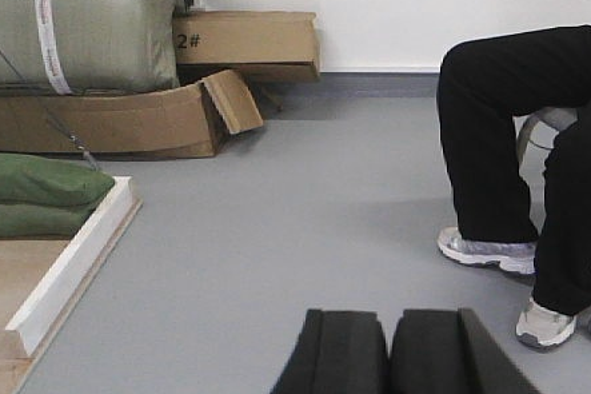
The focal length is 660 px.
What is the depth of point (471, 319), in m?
0.12
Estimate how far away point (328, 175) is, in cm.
208.9
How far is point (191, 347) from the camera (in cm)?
141.0
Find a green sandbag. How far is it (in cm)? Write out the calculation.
Position in the image: (6, 178)
Opposite edges: (37, 204), (39, 156)
Apparent span = √((39 - 37)² + (204 - 156)²) = 48 px
Real span ≈ 13.3 cm
Distance = focal length × real span / apparent span = 660 × 13.3 / 48 = 182.9 cm
